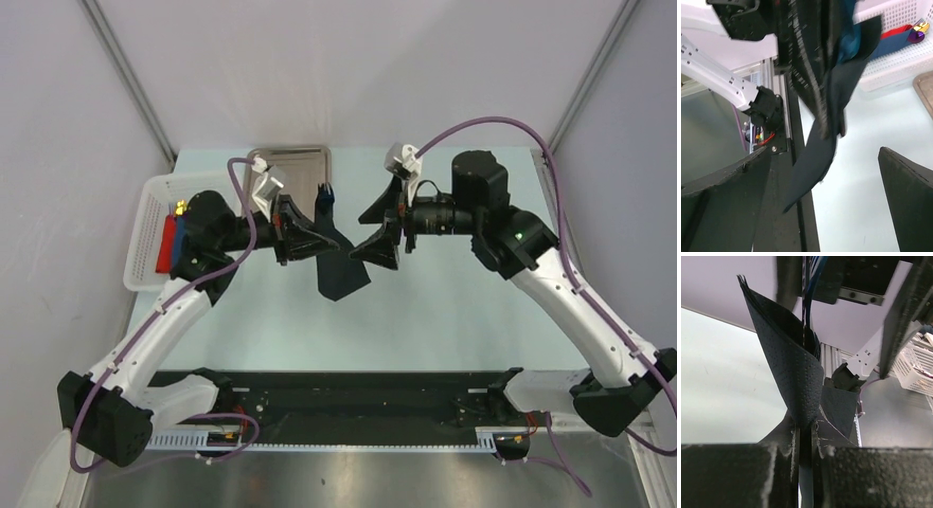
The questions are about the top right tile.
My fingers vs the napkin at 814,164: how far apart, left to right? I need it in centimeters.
left: 1.0

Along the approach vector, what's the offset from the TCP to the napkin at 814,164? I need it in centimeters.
1.4

